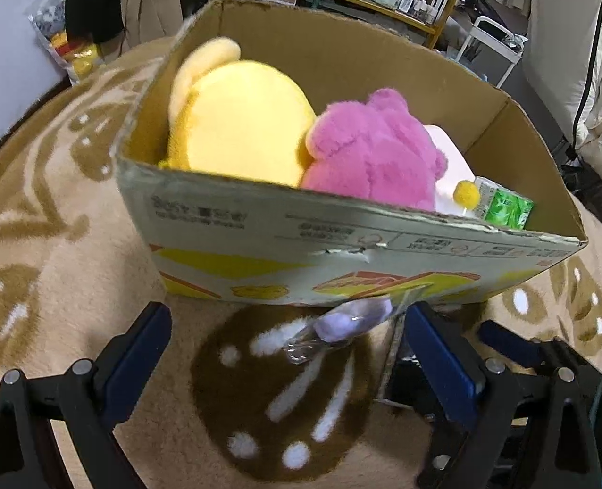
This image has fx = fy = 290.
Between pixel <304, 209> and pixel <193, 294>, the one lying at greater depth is pixel <193, 294>.
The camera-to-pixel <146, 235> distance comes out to 0.08 metres.
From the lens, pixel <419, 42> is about 0.78 metres away.
